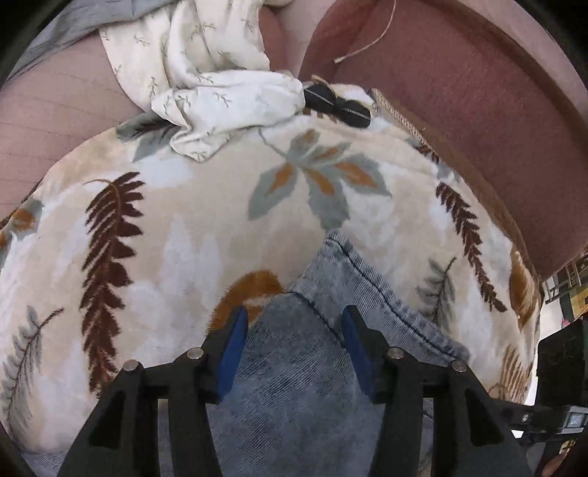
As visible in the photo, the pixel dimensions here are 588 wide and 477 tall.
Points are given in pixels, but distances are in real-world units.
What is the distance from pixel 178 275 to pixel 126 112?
230mm

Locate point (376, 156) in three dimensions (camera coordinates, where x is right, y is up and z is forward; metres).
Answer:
(0.104, 0.121, 0.251)

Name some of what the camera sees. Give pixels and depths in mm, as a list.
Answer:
- crumpled white floral sheet (206, 84): 177 mm
- cream fleece blanket (176, 235): 156 mm

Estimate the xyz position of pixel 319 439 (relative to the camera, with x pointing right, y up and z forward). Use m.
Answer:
(0.015, -0.106, 0.095)

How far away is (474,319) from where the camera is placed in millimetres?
187

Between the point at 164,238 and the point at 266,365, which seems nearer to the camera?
the point at 266,365

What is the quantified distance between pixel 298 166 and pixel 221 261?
123mm

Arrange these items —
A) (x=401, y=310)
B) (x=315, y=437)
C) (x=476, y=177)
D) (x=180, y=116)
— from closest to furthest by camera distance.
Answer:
(x=315, y=437), (x=401, y=310), (x=180, y=116), (x=476, y=177)

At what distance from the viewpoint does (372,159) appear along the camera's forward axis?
247 millimetres

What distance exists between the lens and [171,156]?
188 mm

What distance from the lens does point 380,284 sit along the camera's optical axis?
0.476ft

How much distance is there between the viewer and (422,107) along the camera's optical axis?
0.322 m

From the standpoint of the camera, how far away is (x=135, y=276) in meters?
0.133

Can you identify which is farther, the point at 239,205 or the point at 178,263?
the point at 239,205

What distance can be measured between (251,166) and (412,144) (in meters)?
0.261

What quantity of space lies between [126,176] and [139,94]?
11.2 cm

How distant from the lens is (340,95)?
27.7 centimetres

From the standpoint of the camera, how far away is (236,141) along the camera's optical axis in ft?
0.698
